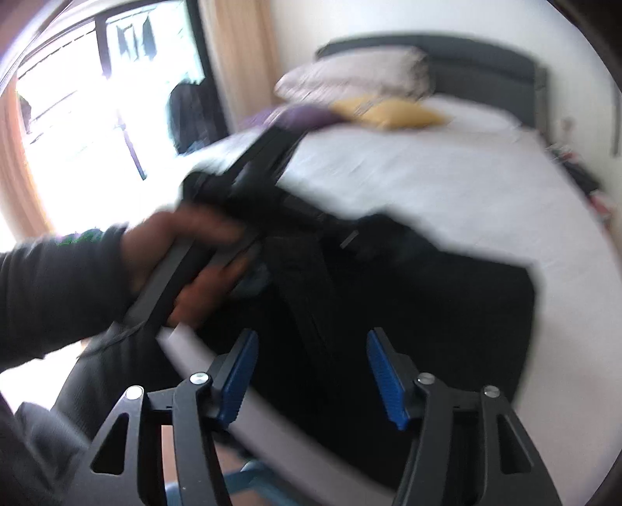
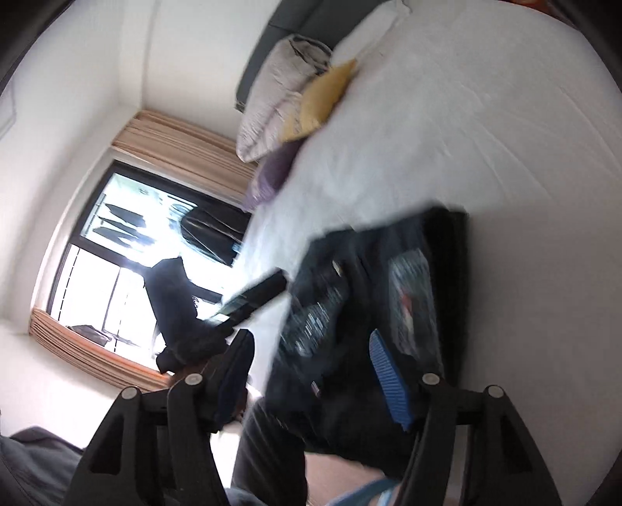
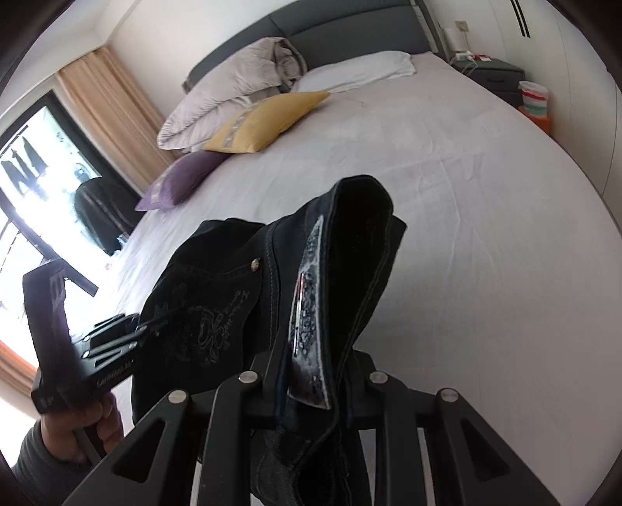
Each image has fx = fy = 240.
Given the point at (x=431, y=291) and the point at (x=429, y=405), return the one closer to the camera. the point at (x=429, y=405)
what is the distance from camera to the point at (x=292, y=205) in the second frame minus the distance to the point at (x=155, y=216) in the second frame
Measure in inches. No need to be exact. about -72 in
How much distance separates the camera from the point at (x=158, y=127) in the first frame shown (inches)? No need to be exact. about 72 in
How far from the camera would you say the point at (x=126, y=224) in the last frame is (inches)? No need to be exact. about 55 in
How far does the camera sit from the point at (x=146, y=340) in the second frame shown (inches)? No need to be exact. about 107 in
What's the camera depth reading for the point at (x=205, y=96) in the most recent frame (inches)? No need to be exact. about 42 in
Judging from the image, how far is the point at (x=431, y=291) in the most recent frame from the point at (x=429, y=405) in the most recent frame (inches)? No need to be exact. about 8 in
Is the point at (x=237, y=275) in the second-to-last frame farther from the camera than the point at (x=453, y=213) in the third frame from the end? yes
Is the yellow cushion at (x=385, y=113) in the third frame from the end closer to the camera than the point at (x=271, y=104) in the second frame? yes
